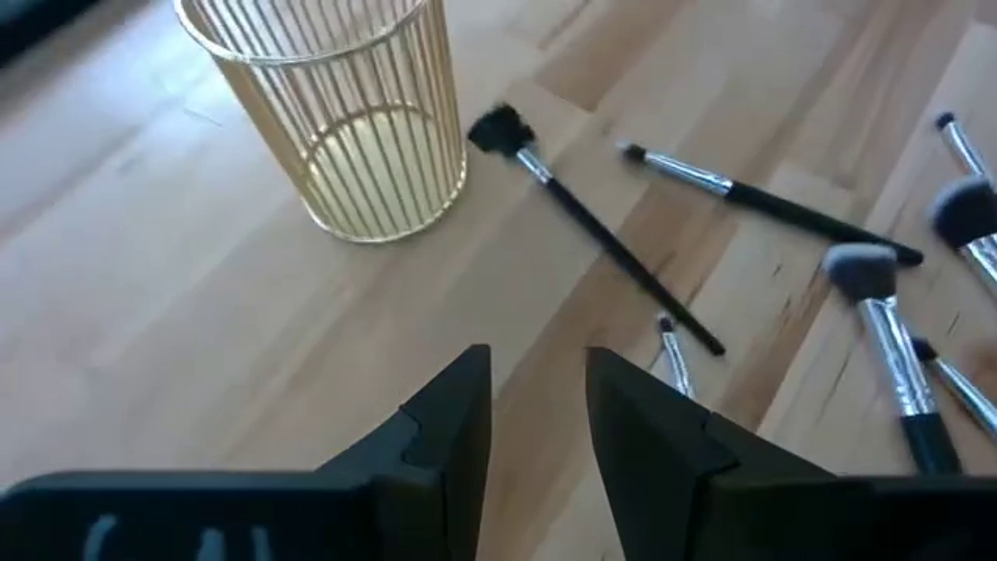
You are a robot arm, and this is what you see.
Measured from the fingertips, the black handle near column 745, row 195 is sixteen centimetres away.
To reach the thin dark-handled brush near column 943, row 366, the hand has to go right.
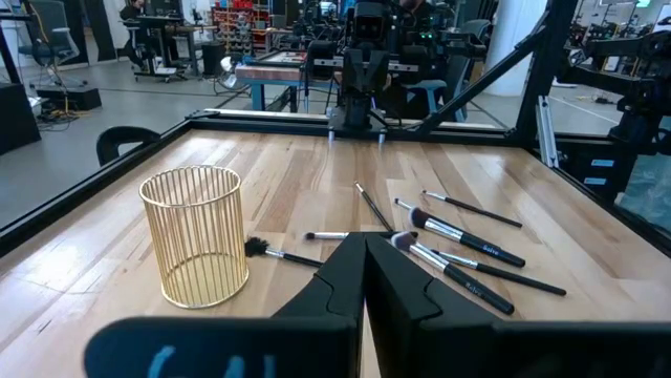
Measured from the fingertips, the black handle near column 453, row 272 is twenty-six centimetres away.
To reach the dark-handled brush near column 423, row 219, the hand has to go right.
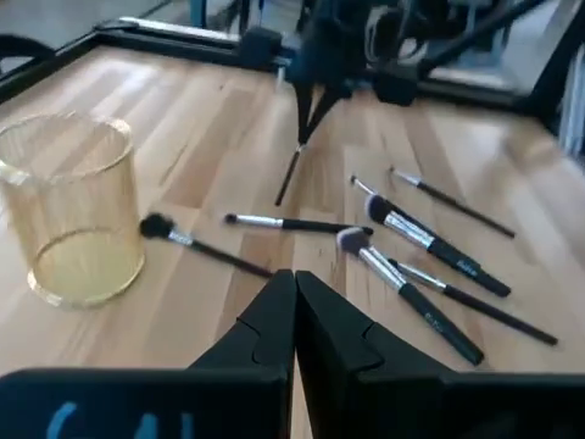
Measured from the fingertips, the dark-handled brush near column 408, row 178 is thirty-six centimetres away.
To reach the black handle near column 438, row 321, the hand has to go right.
